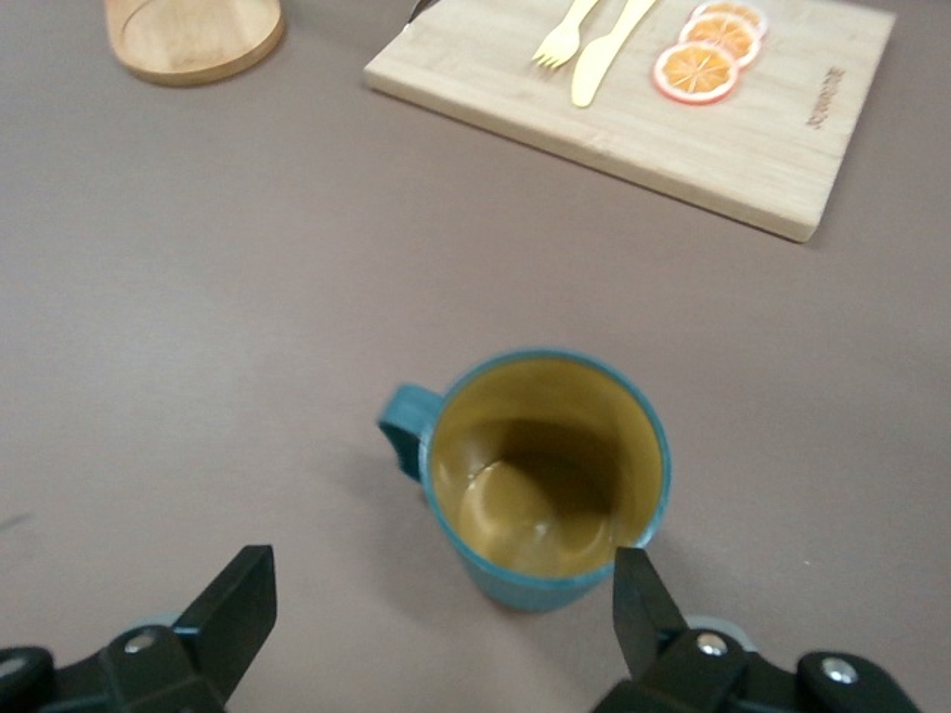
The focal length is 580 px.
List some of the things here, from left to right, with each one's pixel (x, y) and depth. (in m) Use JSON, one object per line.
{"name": "blue mug", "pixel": [535, 465], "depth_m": 0.282}
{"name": "wooden fork", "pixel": [563, 40], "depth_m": 0.423}
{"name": "wooden knife", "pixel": [596, 57], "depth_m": 0.414}
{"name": "orange slice", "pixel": [690, 72], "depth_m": 0.401}
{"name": "orange slice", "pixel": [733, 33], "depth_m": 0.420}
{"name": "wooden cutting board", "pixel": [768, 155], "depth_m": 0.371}

